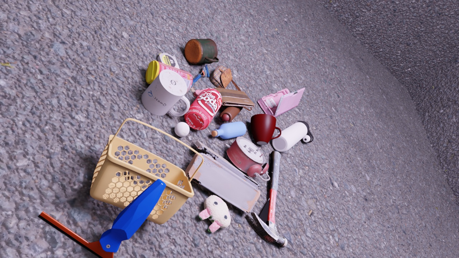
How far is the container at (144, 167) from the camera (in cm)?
66.4
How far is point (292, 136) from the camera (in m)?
1.198
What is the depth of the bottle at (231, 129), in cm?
100.8
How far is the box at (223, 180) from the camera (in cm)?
90.1
